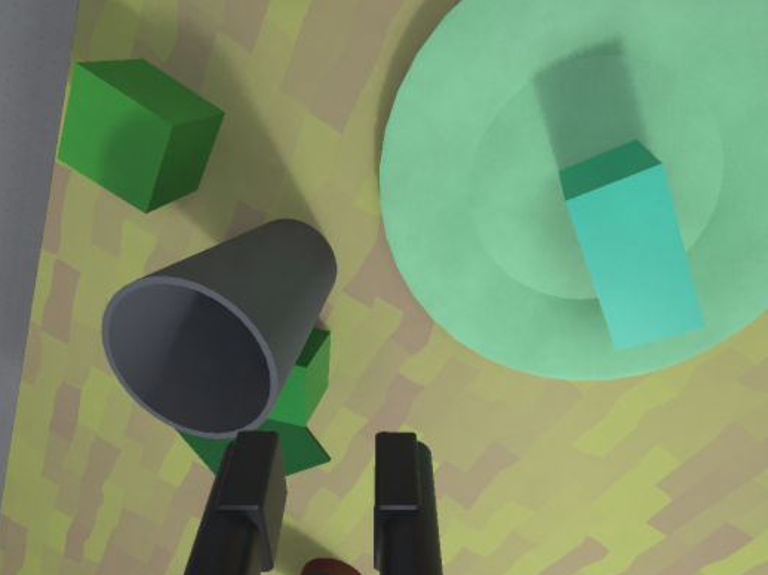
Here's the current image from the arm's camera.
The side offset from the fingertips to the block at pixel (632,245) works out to 4.2in right.
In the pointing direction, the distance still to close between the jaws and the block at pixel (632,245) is 4.4in.
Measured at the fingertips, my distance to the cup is 7.1in.
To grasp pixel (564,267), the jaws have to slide right.
